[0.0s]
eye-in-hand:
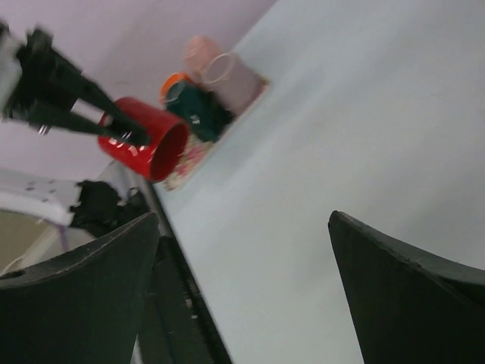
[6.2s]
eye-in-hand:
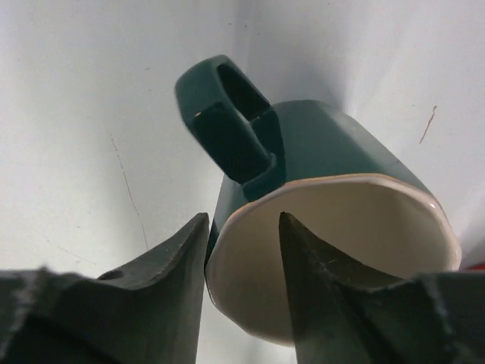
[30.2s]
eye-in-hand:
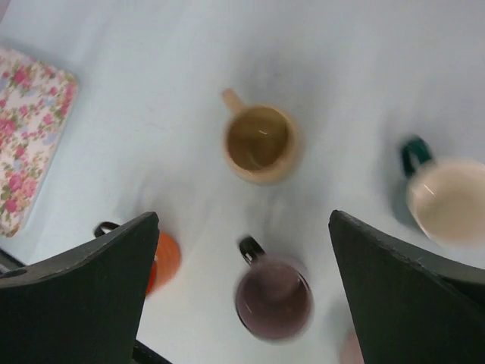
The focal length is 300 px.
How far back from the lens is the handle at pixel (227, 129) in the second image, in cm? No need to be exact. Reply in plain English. About 9 centimetres.
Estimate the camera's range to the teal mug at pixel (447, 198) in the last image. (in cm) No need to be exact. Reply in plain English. It's roughly 32 centimetres from the lens.
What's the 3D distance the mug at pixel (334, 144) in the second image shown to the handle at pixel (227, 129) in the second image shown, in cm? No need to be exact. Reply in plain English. I'd say 4 centimetres.
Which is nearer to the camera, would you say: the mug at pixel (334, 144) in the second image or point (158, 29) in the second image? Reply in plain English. That would be the mug at pixel (334, 144) in the second image.
